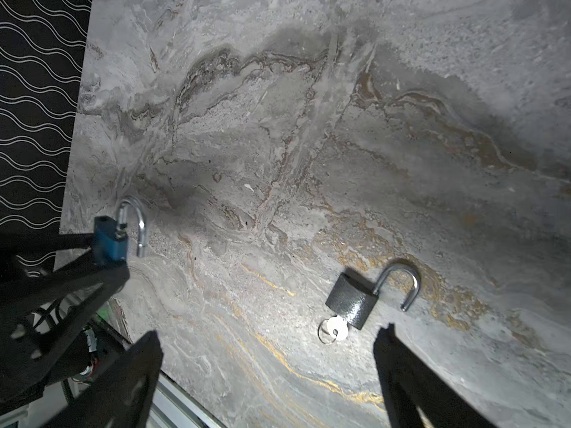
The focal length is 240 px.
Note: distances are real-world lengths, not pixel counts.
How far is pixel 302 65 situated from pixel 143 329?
1.245 ft

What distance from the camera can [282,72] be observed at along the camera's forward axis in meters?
0.247

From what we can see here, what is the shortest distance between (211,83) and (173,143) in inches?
3.71

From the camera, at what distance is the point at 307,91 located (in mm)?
233

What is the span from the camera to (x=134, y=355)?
0.076 metres

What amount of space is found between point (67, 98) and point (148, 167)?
0.411 metres

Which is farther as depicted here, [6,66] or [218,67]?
[6,66]

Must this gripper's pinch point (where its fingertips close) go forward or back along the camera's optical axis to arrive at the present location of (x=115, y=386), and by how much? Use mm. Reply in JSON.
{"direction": "back", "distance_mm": 30}

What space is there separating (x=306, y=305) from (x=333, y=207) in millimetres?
87

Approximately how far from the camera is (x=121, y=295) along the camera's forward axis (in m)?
0.366

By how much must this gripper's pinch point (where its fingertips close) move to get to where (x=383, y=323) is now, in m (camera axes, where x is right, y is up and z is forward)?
(0.083, -0.030, 0.097)

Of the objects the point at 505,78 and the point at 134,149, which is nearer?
the point at 505,78

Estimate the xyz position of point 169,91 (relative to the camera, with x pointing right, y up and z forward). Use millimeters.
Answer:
(-173, 170, 338)

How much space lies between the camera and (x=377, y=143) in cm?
20.1

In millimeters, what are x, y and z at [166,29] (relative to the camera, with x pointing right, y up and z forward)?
(-185, 268, 351)

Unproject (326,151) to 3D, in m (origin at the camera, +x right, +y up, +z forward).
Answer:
(0.036, 0.054, 0.221)

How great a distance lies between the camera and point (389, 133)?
19.7 centimetres

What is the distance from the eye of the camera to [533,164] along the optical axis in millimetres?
158

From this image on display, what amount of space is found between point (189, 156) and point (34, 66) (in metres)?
0.510

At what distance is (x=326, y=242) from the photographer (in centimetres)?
21.7

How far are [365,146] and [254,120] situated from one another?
123 millimetres

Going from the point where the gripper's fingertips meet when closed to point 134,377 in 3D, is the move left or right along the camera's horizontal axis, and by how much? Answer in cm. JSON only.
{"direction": "left", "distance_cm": 4.0}

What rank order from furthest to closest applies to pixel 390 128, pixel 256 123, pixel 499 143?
pixel 256 123
pixel 390 128
pixel 499 143

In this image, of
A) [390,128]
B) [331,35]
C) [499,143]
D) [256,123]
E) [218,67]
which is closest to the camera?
[499,143]

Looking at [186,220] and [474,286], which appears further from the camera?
[186,220]

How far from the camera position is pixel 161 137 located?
1.118ft

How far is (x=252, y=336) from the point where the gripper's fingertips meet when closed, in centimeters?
16.9
